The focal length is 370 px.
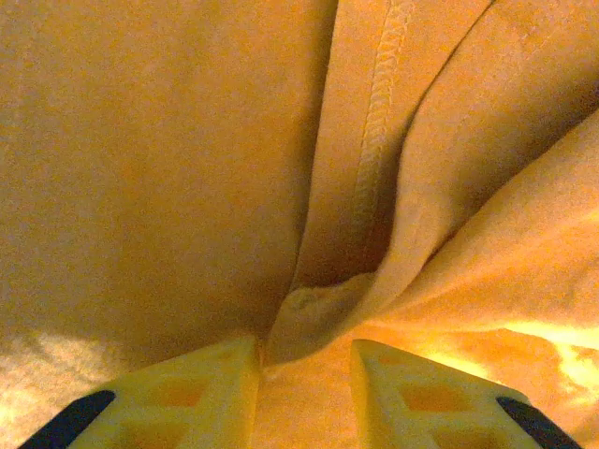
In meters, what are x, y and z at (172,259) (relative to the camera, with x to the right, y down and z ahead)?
(-0.035, 0.010, 0.101)

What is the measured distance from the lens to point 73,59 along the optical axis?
0.292 ft

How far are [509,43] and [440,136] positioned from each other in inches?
1.29

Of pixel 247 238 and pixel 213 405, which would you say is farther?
pixel 247 238

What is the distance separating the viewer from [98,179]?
0.09 meters

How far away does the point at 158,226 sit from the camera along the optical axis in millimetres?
100

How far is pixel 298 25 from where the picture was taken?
0.320ft

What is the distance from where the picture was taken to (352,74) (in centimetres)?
9.5

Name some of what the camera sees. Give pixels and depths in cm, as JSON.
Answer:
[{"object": "t-shirt", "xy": [169, 168], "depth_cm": 9.8}]

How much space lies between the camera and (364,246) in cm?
10.4

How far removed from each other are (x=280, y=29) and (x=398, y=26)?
3.1cm

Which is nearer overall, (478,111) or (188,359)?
(188,359)

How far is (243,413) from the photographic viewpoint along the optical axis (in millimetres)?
76

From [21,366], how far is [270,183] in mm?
79

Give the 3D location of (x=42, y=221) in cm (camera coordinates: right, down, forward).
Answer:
(-6.5, -0.1, 9.1)

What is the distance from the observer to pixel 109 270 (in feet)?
0.32

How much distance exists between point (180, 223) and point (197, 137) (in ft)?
0.08
